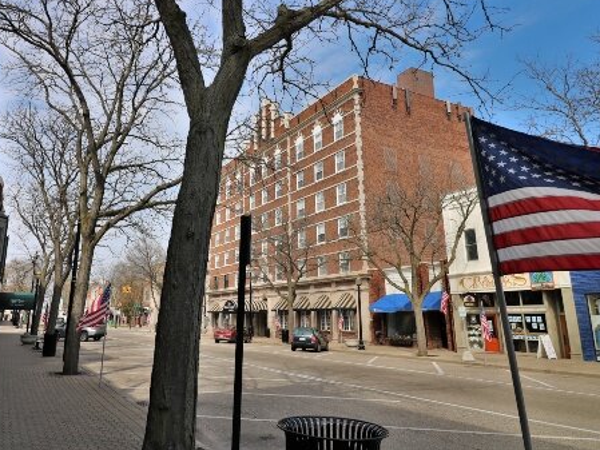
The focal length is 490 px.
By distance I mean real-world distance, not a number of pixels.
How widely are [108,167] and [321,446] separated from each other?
1493 centimetres

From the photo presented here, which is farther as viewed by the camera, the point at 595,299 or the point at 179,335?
the point at 595,299

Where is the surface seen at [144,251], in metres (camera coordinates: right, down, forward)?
(-21.03, 3.61, 63.43)

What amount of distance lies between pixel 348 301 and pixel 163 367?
33.4 meters

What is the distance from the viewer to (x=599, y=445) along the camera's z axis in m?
8.12

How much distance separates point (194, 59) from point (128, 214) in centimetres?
1173

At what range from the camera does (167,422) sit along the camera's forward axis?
490 centimetres

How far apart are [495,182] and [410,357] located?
2421cm

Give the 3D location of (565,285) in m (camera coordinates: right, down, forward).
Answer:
(12.78, 2.96, 25.18)

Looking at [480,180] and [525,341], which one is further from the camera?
[525,341]

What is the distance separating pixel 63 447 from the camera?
20.8ft

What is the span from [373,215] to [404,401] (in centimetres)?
1965

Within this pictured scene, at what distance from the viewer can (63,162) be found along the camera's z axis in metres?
24.0

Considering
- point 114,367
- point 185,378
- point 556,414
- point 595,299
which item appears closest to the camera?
point 185,378

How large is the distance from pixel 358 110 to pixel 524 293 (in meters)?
19.0

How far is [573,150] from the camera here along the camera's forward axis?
428 centimetres

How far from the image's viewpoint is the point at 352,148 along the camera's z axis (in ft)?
130

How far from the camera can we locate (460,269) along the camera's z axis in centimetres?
3010

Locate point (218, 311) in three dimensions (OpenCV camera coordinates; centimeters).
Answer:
(-1044, 1099, 6020)

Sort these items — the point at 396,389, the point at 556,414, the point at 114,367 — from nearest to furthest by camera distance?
the point at 556,414
the point at 396,389
the point at 114,367

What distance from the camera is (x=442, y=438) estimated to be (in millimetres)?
8208

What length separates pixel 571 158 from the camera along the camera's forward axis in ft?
13.9

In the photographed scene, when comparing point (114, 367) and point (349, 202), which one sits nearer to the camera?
point (114, 367)
